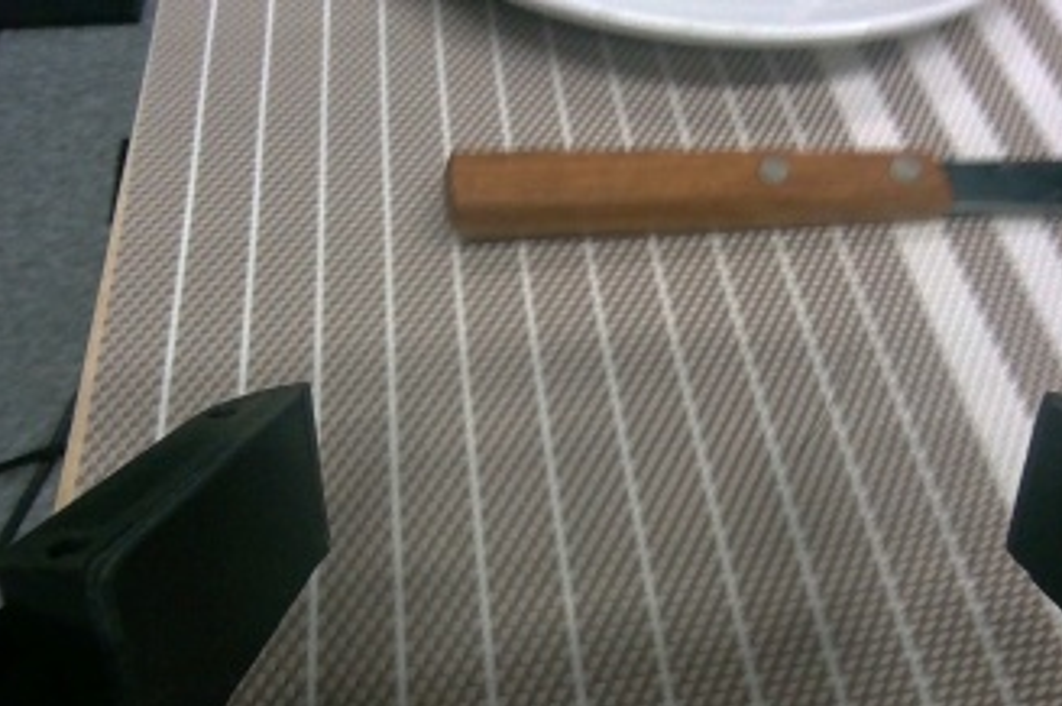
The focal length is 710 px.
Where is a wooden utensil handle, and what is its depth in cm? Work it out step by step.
Pixel: (542, 192)
Opposite edges: (448, 195), (950, 195)
Span in the image = 950 - 448 = 502 px
Actual span ≈ 10.1 cm
Distance from the camera = focal length × actual span / span in the image = 710 × 10.1 / 502 = 14.3 cm
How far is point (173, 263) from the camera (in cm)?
13.2
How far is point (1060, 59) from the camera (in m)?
0.17
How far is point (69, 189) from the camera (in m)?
0.92
